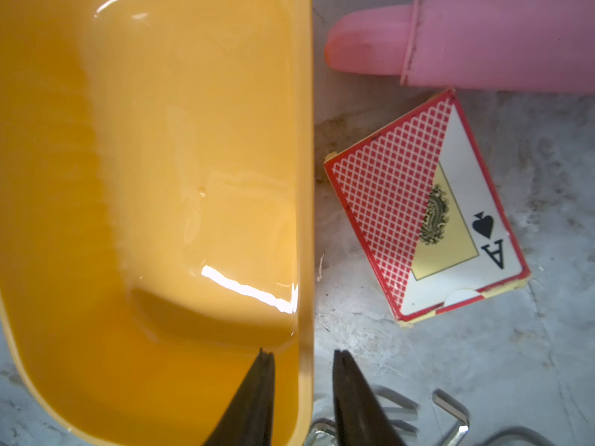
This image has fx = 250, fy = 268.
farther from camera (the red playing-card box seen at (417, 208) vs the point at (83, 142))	the point at (83, 142)
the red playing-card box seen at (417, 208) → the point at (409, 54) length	2.5 inches
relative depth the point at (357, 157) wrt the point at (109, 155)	-1.8 inches
